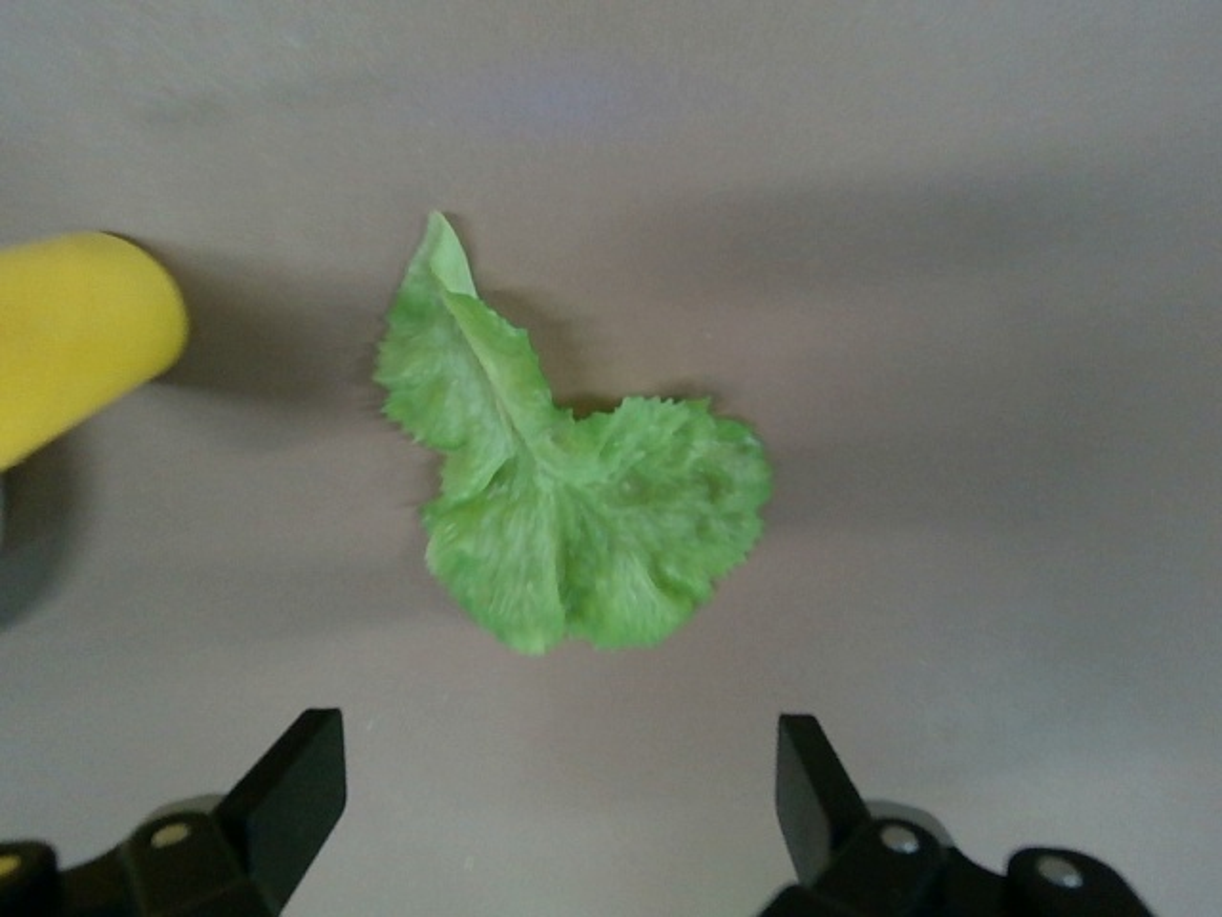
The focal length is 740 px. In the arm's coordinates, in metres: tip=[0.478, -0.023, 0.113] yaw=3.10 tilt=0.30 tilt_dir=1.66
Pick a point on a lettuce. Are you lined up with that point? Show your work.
Lettuce: pixel (573, 518)
Where the gripper would land: (569, 509)
Error right in the picture ≈ 0.001 m
Error up in the picture ≈ -0.004 m
Picture right, in the arm's axes = (cos(yaw), sin(yaw)) = (cos(3.10), sin(3.10)) = (-0.999, 0.042)
Picture up, in the arm's axes = (-sin(yaw), cos(yaw)) = (-0.042, -0.999)
Move = error right × picture right + error up × picture up = 0.001 × (-0.999, 0.042) + (-0.004) × (-0.042, -0.999) = (-0.001, 0.004) m
Target = tip + move = (0.478, -0.023) + (-0.001, 0.004) = (0.477, -0.019) m
Distance to move = √((-0.001)² + 0.004²) = 0.004 m
Lined up (within 0.02 m)? 0.004 < 0.02, so yes
